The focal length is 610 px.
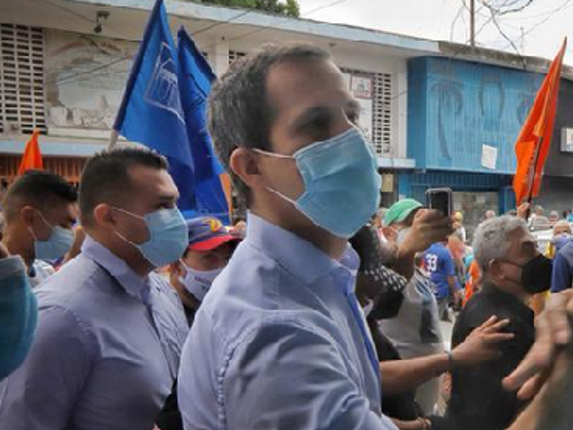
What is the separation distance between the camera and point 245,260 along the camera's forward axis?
155cm

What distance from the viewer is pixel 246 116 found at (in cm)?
180

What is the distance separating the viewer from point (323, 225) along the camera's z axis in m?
1.72

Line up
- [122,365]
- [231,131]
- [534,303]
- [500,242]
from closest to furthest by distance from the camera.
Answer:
[231,131]
[122,365]
[500,242]
[534,303]

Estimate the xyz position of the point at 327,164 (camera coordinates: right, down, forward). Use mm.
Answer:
(123, -145, 1763)

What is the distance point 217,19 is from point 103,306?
14.2m

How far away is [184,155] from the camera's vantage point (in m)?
4.86

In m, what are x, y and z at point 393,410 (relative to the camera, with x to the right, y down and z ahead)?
(0.56, 1.03, 3.11)

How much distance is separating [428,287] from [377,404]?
3175mm

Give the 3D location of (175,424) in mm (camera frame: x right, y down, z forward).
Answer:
(-383, 744, 2234)

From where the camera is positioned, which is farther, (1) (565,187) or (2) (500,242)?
(1) (565,187)

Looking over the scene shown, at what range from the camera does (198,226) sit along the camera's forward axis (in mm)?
4331

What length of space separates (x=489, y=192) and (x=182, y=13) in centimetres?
1133

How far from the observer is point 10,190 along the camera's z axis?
15.1ft

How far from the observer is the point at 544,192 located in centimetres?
2107

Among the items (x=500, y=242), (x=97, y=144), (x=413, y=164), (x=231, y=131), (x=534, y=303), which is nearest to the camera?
(x=231, y=131)

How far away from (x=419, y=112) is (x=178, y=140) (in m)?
14.9

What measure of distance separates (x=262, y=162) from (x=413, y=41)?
17.4 meters

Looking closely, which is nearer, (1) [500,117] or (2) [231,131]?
(2) [231,131]

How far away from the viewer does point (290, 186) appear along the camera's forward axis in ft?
5.73

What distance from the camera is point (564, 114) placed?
2109 centimetres

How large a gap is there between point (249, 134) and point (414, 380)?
1.58 m

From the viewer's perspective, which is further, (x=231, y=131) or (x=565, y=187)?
(x=565, y=187)
